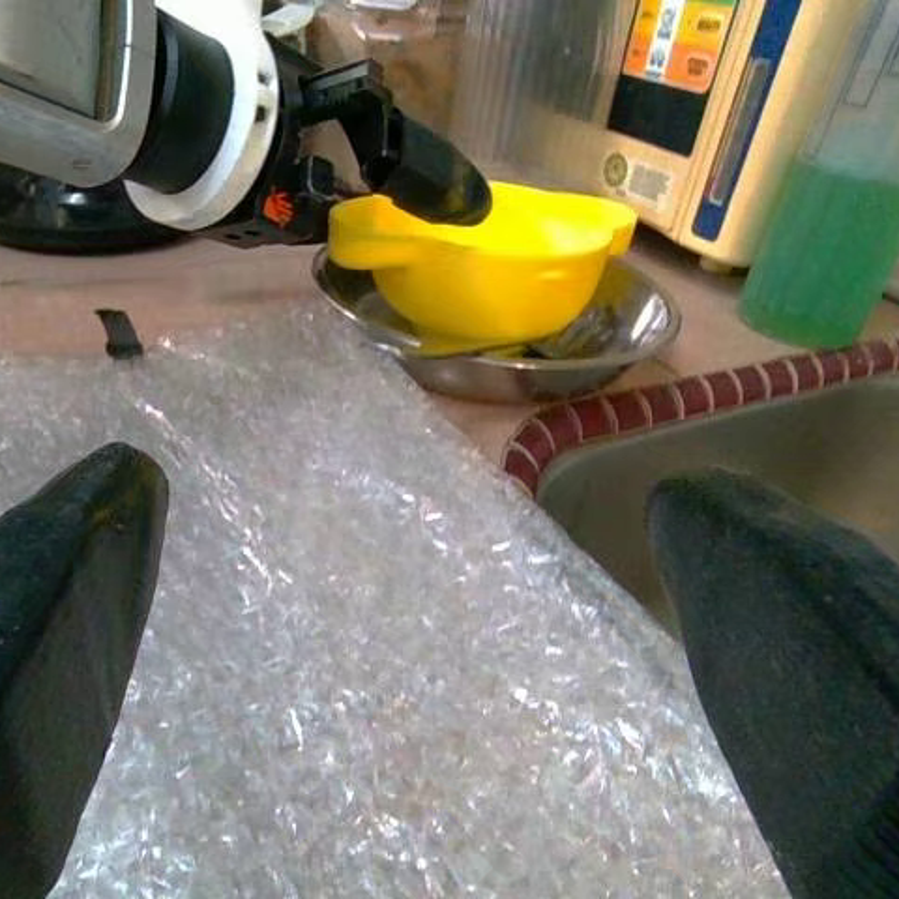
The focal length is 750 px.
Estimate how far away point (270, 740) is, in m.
0.15
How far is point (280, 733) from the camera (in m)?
0.16
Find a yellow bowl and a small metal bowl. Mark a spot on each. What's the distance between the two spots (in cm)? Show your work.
Yellow bowl: pixel (512, 280), depth ~ 29.6 cm
Small metal bowl: pixel (628, 323), depth ~ 33.7 cm
Offset across the image ~ 6.3 cm
Depth offset = 33.7 - 29.6 = 4.1 cm
Straight-line distance = sqrt(offset across the image**2 + depth offset**2) = sqrt(6.3**2 + 4.1**2) = 7.5 cm
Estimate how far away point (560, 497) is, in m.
0.31
